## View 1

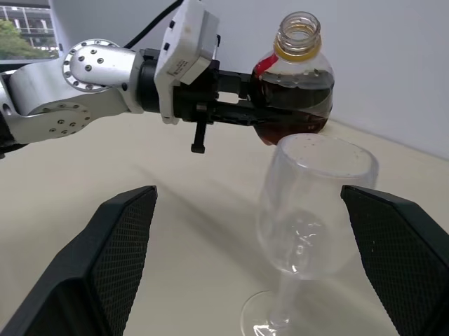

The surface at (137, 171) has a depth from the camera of 446 mm.
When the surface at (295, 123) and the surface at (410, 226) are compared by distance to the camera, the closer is the surface at (410, 226).
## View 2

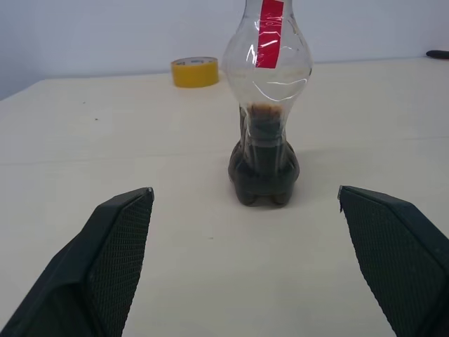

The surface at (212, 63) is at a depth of 498 mm.
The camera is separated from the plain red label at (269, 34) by 152 mm.
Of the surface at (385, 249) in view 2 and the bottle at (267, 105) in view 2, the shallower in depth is the surface at (385, 249) in view 2.
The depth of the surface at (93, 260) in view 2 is 60 mm.
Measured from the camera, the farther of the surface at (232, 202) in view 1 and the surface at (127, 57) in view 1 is the surface at (232, 202) in view 1.
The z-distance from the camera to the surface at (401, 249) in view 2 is 68 mm.
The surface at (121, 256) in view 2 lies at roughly 72 mm from the camera.
